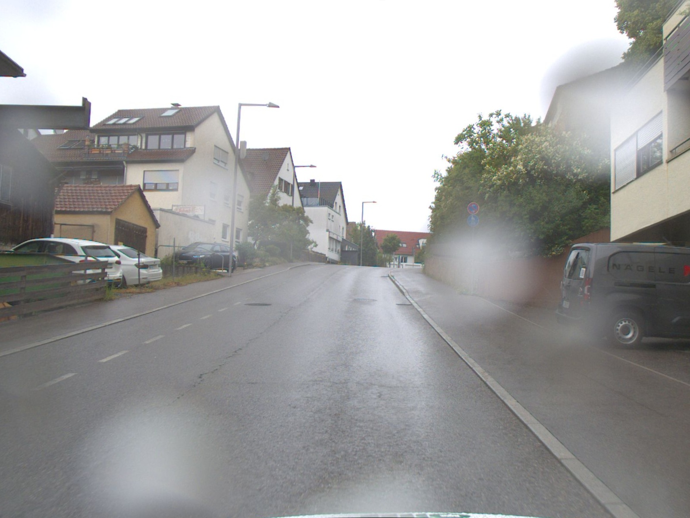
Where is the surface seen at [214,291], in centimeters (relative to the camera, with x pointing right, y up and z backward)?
(-442, -104, -2394)

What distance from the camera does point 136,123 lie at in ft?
170

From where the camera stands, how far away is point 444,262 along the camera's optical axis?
1403 inches

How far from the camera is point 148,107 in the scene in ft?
179

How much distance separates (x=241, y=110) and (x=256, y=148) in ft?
132

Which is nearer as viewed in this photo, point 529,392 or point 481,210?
point 529,392

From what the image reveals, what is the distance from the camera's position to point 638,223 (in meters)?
18.8

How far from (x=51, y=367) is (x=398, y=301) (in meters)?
13.9

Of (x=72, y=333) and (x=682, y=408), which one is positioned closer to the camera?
(x=682, y=408)

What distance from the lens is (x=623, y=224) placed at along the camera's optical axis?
20.0 metres

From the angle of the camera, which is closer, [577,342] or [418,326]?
[577,342]

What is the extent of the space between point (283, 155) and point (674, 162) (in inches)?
2326

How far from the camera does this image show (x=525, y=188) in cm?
2492

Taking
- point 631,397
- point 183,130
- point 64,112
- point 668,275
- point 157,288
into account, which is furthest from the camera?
point 183,130

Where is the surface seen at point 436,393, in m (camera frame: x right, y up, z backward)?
(1.03, -1.43, -7.75)

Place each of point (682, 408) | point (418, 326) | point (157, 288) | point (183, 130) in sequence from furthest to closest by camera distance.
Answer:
point (183, 130) > point (157, 288) > point (418, 326) > point (682, 408)

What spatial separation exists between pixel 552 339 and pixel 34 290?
39.1 feet

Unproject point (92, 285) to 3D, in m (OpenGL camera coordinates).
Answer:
(-6.30, -0.64, -17.73)

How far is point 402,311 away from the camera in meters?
18.7

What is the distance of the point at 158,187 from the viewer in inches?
1933

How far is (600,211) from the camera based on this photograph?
24.9 metres

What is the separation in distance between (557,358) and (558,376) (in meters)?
1.69

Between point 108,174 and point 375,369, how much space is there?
4636 centimetres
